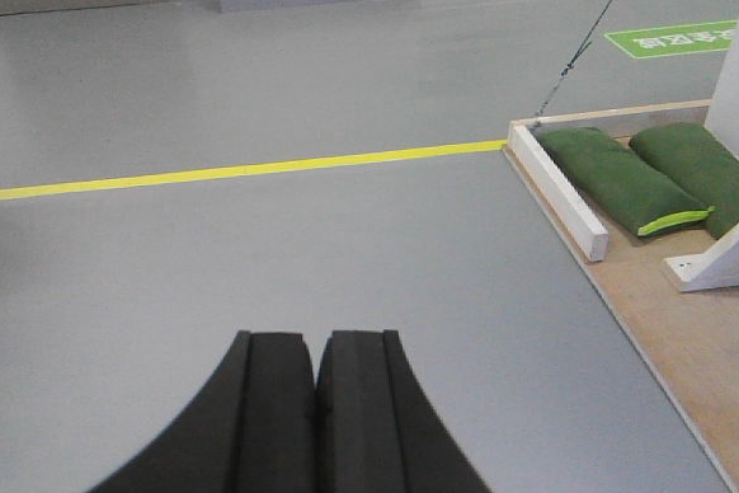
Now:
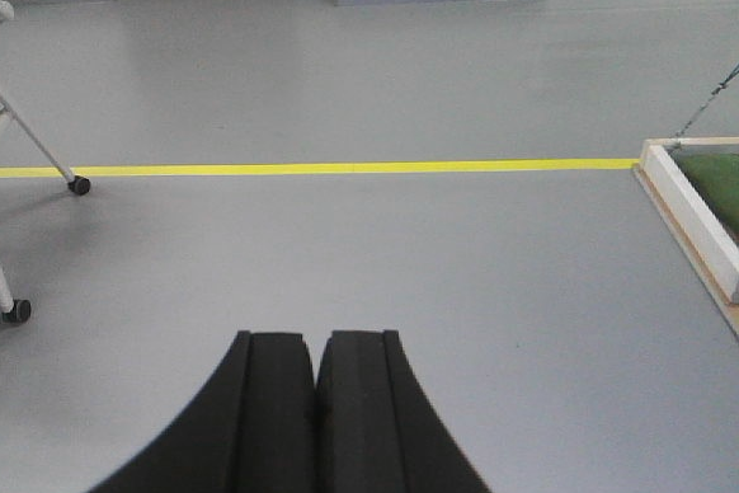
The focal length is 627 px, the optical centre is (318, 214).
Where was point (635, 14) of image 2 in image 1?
[499, 7]
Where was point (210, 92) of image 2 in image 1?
[94, 106]
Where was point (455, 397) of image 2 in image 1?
hidden
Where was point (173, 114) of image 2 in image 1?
[56, 132]
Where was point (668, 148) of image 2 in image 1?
[530, 127]
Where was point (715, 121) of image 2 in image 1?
[573, 100]
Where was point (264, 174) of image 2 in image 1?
[155, 185]
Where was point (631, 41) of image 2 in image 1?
[497, 32]
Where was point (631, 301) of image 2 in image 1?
[506, 270]
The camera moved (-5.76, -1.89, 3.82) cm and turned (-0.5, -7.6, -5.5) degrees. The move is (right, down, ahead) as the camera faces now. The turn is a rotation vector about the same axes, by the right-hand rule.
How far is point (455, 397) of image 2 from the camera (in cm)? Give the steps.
In image 1: hidden, so can't triangulate
Depth ~ 116.6 cm
